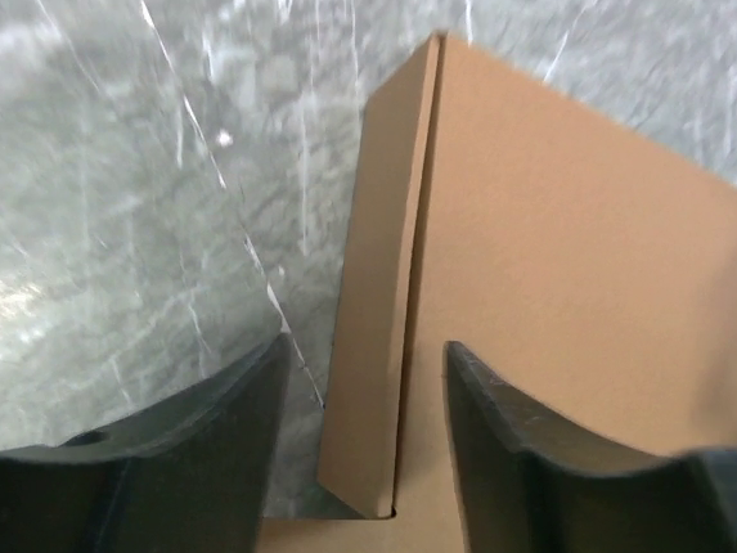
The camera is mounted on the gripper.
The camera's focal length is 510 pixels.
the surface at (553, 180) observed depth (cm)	21.8
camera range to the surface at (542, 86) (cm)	22.3
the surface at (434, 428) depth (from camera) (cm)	17.5
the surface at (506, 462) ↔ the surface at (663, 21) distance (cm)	44.2
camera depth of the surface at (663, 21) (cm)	38.9
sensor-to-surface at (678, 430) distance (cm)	23.1
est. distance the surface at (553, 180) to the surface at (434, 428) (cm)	11.9
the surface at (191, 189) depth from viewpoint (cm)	21.0
